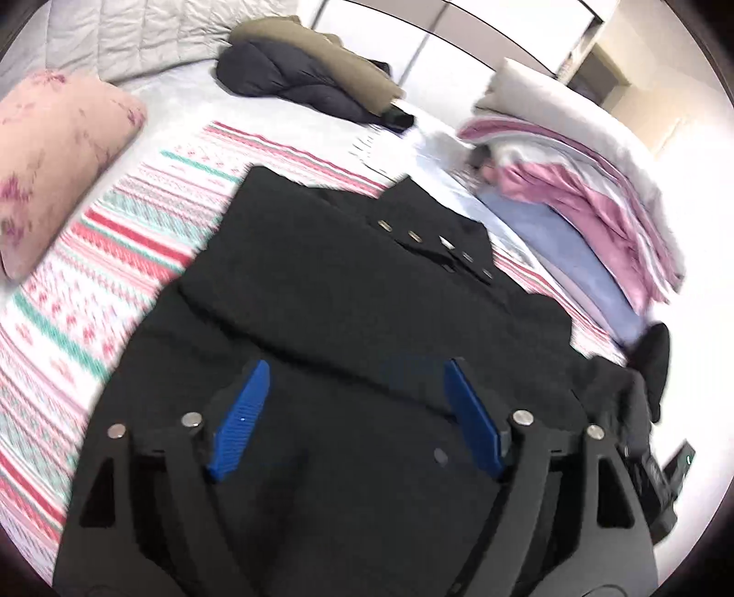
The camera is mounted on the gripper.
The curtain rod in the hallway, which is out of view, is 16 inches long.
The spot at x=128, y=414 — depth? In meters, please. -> In camera coordinates, the spot at x=128, y=414 has a depth of 0.142m.
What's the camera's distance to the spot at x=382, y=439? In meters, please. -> Along the camera's viewing axis, the spot at x=382, y=439 is 0.211m out.
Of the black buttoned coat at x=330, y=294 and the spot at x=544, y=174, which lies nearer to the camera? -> Measured from the camera, the closer of the black buttoned coat at x=330, y=294 and the spot at x=544, y=174 is the black buttoned coat at x=330, y=294.
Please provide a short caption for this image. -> Black garment laid out on a patterned bedspread
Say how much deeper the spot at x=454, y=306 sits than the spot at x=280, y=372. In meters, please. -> Taking the spot at x=280, y=372 as the reference, the spot at x=454, y=306 is farther away by 0.093m.
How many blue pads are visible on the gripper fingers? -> Two blue pads
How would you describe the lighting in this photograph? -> The scene is brightly lit, with the white surfaces appearing very light.
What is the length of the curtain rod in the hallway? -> 16 inches
